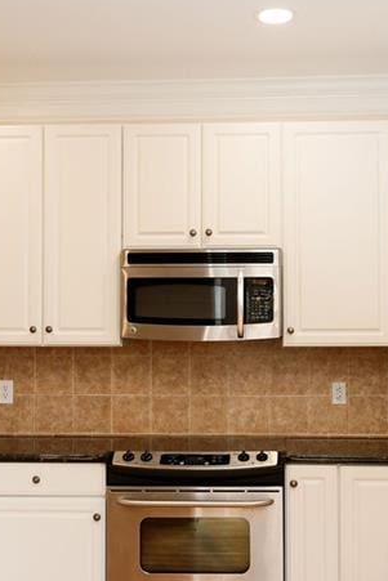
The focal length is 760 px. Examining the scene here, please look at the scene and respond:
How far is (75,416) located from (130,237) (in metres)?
0.97

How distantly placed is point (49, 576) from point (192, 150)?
197 centimetres

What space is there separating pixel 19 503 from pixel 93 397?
693mm

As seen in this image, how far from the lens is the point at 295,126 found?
11.3ft

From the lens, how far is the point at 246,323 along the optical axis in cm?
335

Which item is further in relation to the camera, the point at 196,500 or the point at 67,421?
the point at 67,421

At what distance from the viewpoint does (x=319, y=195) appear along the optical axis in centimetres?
342

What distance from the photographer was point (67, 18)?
3045mm

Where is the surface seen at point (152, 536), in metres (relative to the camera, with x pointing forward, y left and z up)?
(3.17, 0.17, -1.04)

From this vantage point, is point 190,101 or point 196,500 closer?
point 196,500

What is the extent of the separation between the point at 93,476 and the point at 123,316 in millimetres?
714

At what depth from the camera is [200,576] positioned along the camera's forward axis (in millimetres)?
3131

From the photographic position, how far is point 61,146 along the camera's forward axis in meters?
3.57

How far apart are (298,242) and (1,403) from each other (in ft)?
5.56

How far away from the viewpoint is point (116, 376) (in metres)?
3.79

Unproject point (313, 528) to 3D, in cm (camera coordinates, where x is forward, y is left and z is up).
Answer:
(314, -50, -100)

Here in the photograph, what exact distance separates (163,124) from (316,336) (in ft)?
3.93

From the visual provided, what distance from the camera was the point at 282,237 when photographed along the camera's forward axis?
343 cm

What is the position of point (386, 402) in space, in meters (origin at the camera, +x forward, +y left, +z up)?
(3.63, -0.93, -0.55)

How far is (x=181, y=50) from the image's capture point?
11.0ft
